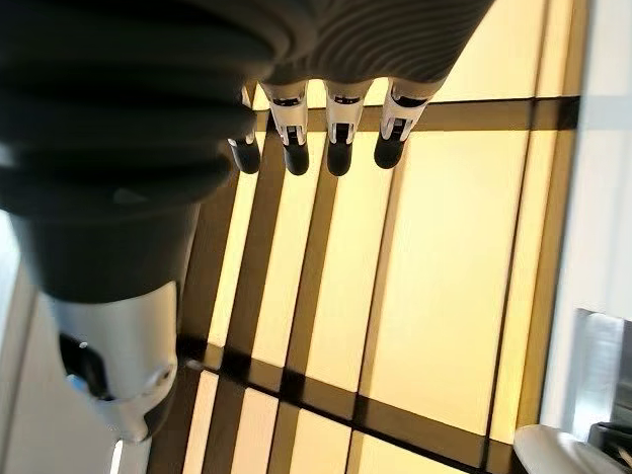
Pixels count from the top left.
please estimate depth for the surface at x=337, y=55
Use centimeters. Approximately 7.9cm.
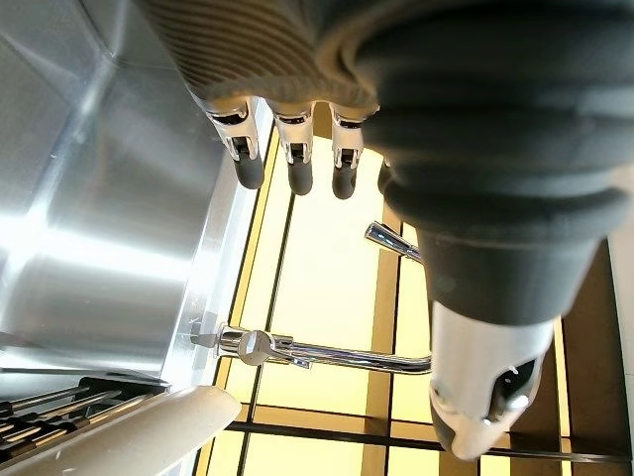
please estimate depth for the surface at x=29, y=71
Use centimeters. Approximately 36.2cm.
